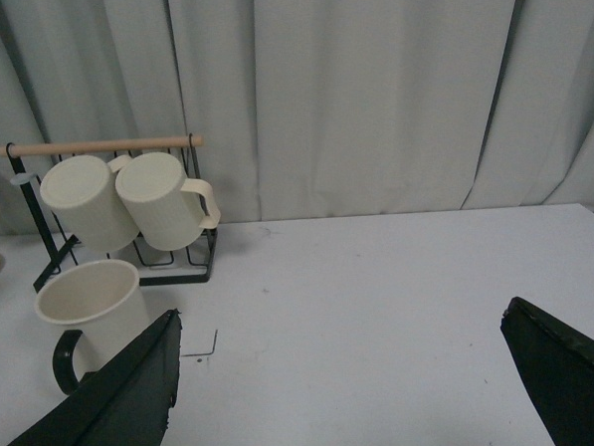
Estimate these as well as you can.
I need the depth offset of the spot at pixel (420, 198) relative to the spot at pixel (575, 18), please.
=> 16.9 centimetres more distance.
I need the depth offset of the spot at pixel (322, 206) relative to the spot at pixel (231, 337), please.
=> 20.5 centimetres more distance.
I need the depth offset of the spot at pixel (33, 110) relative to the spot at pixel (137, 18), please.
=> 8.0 centimetres more distance.
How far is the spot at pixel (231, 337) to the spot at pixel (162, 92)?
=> roughly 31.3 centimetres
